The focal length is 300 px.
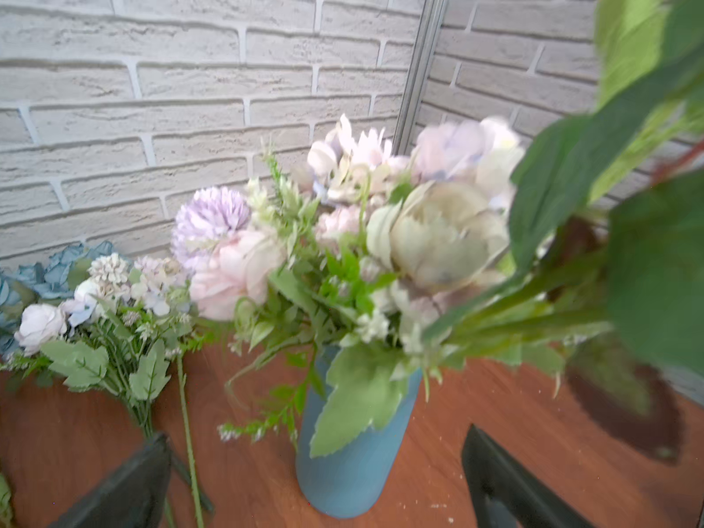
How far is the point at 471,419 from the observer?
40.8 cm

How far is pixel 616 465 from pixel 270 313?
495mm

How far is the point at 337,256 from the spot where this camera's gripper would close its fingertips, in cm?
7.2

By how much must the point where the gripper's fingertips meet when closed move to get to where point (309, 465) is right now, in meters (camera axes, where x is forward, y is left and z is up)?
(0.182, 0.030, -0.125)

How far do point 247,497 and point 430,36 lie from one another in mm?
848

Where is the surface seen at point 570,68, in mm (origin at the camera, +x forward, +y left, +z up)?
(550, -358, 302)

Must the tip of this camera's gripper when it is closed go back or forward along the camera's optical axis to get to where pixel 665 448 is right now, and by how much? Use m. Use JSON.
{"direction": "back", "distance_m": 0.025}

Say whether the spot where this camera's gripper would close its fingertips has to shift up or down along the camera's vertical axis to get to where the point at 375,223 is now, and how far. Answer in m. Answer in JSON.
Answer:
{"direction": "up", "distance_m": 0.070}

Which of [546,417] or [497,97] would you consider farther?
[497,97]

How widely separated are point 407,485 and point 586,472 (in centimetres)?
22.7

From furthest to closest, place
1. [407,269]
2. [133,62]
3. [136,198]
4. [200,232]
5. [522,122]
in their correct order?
1. [522,122]
2. [136,198]
3. [133,62]
4. [200,232]
5. [407,269]

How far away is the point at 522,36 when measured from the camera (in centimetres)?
58.6

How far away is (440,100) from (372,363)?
74.2 cm

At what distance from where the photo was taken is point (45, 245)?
16.29 inches

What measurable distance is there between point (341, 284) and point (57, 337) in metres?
0.35

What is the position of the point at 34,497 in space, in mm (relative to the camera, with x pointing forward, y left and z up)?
(247, 312, -215)

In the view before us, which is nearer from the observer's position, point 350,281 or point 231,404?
point 350,281

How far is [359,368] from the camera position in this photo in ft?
0.43

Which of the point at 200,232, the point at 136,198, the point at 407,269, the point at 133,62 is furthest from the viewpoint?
the point at 136,198

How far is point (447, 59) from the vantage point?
0.69 meters

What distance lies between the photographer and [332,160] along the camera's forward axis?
0.542 feet

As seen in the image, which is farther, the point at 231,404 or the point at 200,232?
the point at 231,404

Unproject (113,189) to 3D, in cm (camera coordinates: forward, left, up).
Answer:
(44.5, 39.0, 11.3)

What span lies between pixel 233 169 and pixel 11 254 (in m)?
0.37

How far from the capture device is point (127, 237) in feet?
1.60

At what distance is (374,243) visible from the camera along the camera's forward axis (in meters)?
0.12

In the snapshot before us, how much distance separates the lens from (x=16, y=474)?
0.26 m
